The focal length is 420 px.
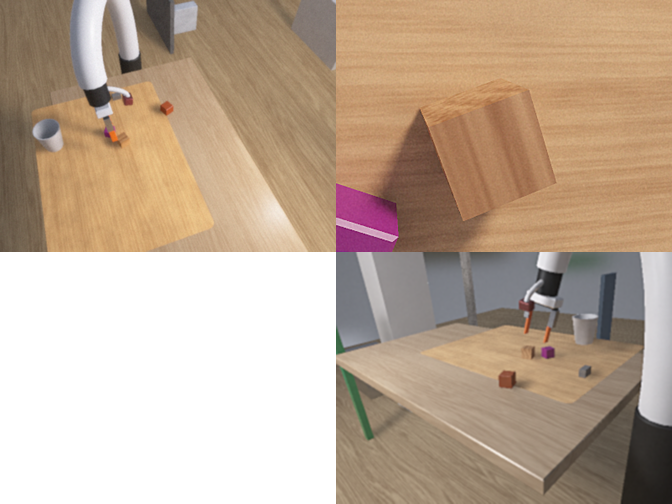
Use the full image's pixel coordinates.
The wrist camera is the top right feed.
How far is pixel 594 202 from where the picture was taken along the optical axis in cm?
17.9

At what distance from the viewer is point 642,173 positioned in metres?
0.183

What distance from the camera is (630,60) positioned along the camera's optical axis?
169 mm

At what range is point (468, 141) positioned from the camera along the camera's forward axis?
0.408 ft

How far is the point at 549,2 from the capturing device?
155 mm

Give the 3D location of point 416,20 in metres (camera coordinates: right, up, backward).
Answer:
(-0.030, 0.037, -0.143)

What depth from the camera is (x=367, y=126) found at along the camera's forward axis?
0.480ft

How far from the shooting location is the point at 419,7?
0.142 m

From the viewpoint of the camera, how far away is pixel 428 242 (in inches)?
6.41

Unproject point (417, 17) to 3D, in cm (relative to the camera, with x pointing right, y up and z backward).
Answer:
(-3.0, 3.8, -14.3)

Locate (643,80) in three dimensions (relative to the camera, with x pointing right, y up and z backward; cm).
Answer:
(5.6, 1.9, -17.3)

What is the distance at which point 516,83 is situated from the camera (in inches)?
6.23
